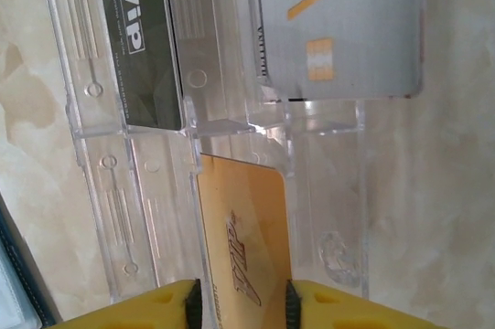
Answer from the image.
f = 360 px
(1) How far are the pincers' tips from the orange card at 242,231, in m? Round it.
Solution: 0.03
